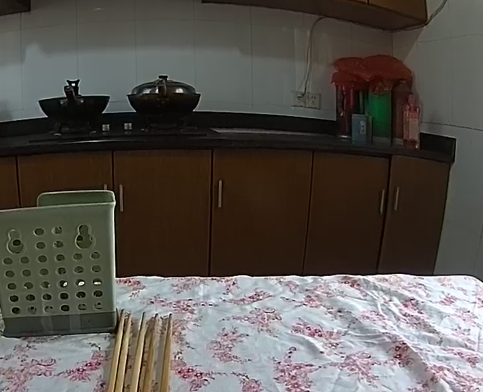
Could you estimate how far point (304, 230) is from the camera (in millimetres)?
1735

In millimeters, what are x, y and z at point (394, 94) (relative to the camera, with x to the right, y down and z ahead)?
(833, -570, 2051)

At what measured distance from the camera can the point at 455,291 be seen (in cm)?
62.2

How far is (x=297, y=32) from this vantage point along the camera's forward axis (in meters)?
2.15

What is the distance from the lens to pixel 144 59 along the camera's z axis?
200.0 cm

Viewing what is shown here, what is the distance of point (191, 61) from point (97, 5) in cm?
57.6

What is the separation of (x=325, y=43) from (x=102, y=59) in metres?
1.20

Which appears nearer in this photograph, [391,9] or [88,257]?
[88,257]

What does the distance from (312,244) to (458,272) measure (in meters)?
0.76

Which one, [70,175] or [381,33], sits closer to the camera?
[70,175]

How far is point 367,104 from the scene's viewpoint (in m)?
2.11

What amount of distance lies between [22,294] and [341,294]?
41.8 centimetres

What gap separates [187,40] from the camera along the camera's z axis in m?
2.03

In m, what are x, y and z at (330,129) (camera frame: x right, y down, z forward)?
(0.508, -0.387, 2.266)

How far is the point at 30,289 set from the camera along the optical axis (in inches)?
14.57

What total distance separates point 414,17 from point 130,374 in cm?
219.7

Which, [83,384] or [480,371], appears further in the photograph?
[480,371]

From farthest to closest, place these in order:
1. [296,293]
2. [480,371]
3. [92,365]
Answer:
[296,293]
[480,371]
[92,365]

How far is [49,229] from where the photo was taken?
1.189ft

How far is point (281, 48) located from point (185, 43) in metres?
0.51

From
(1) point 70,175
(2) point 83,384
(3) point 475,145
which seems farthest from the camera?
(3) point 475,145

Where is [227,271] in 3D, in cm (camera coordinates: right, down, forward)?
(-5.5, 31.4, 169.7)

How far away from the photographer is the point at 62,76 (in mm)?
1916
